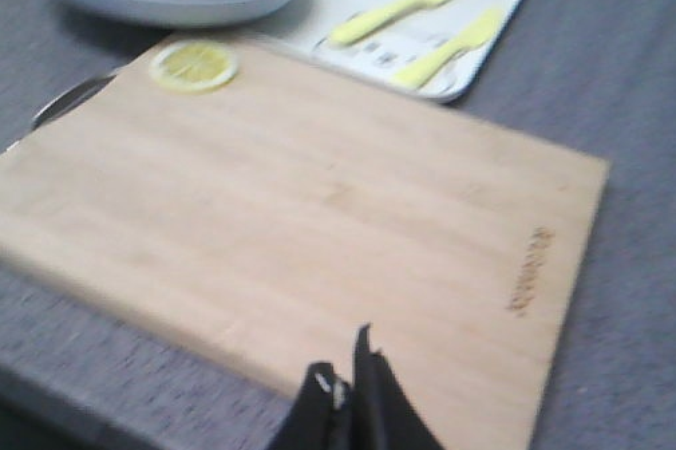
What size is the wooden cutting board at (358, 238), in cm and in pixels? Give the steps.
Real size ~ 31.7 cm
Edge pixels: (79, 108), (559, 331)
Apparent size = sqrt((559 - 79)**2 + (331 - 108)**2) = 529 px
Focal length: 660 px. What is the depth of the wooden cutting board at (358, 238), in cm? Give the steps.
Distance = focal length * real size / apparent size = 660 * 31.7 / 529 = 39.6 cm
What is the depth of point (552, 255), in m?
0.368
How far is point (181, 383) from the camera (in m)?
0.310
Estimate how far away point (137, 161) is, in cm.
39.4
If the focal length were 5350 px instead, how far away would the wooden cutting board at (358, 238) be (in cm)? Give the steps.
Distance = focal length * real size / apparent size = 5350 * 31.7 / 529 = 320.6 cm
